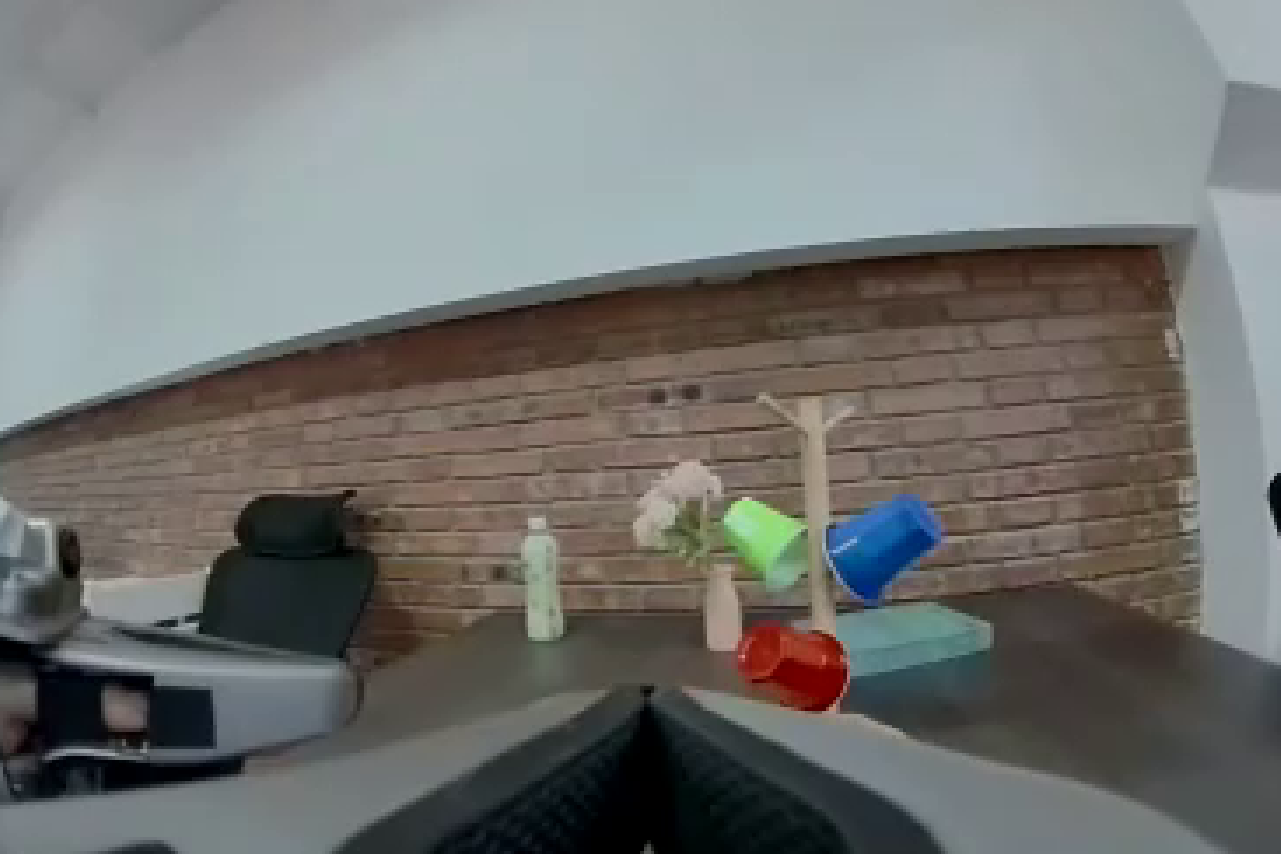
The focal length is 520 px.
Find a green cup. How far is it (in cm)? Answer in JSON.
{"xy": [768, 540], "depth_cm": 47.4}
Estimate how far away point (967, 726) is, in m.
0.444
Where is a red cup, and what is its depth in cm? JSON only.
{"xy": [799, 666], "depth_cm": 38.1}
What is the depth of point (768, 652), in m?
0.387
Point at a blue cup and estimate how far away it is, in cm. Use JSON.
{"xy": [869, 547], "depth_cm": 39.4}
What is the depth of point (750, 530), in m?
0.492
